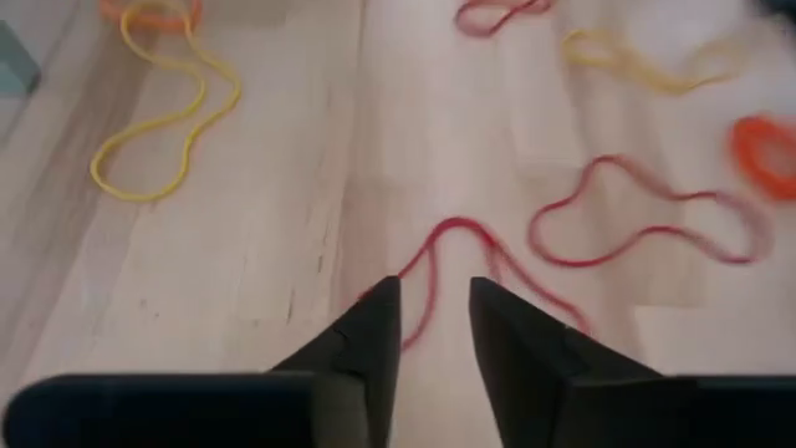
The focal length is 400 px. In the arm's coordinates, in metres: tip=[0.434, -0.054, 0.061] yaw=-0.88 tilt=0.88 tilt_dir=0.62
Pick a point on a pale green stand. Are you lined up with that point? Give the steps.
Pale green stand: at (20, 74)
Where the gripper would land if lowered vertically: (413, 356)
Error right in the image ≈ -0.192 m
Error up in the image ≈ 0.122 m
Image right, in the arm's axes = (cos(yaw), sin(yaw)) = (cos(-0.88), sin(-0.88)) = (0.637, -0.771)
Image up, in the arm's axes = (-sin(yaw), cos(yaw)) = (0.771, 0.637)
Move = error right × image right + error up × image up = -0.192 × (0.637, -0.771) + 0.122 × (0.771, 0.637) = (-0.028, 0.226) m
Goal = tip + move = (0.434, -0.054) + (-0.028, 0.226) = (0.406, 0.172) m
Distance to move = √((-0.028)² + 0.226²) = 0.228 m
Lined up (within 0.02 m)? 0.228 ≥ 0.02, so no
